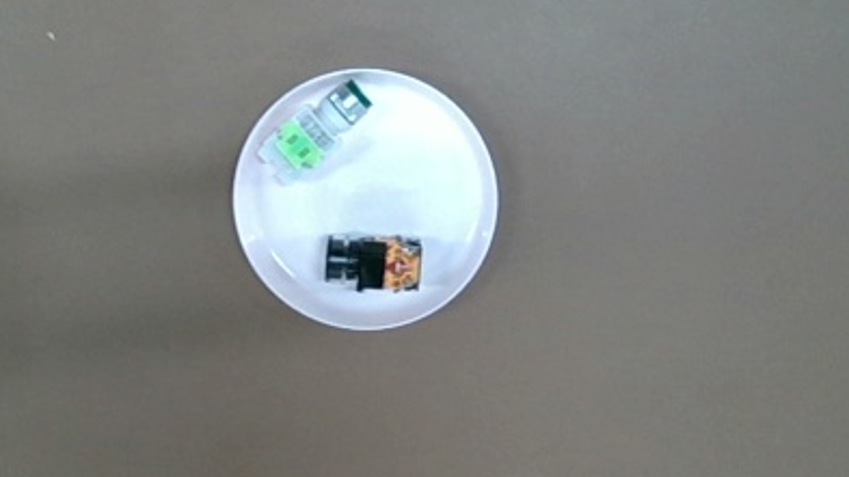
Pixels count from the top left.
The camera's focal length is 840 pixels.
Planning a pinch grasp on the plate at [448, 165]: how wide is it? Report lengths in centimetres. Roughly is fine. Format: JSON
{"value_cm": 19}

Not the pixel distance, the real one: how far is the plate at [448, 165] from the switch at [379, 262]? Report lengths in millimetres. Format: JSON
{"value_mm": 84}

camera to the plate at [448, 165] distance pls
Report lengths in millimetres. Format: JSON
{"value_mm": 592}

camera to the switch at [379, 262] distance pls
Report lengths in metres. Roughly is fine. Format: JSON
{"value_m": 0.59}

